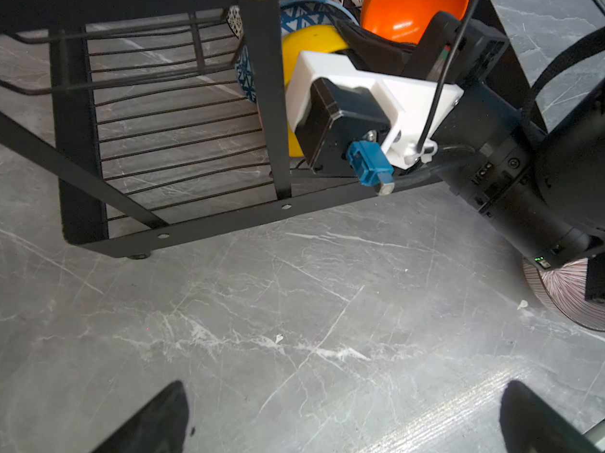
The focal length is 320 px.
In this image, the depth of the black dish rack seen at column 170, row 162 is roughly 12.4 inches.
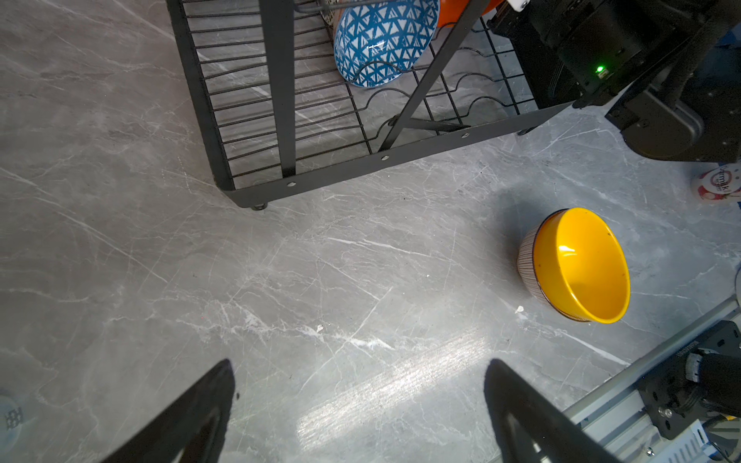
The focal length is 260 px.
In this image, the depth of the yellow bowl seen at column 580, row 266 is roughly 12.1 inches.
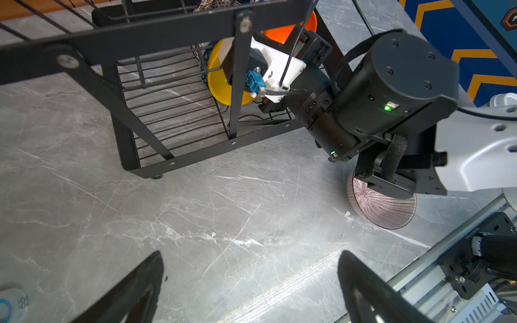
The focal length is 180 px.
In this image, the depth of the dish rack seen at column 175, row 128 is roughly 13.1 inches.
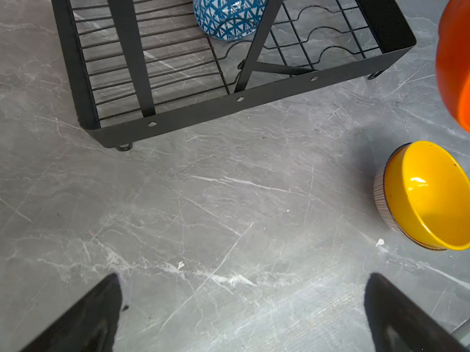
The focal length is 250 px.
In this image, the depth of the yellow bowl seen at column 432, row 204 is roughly 12.2 inches.
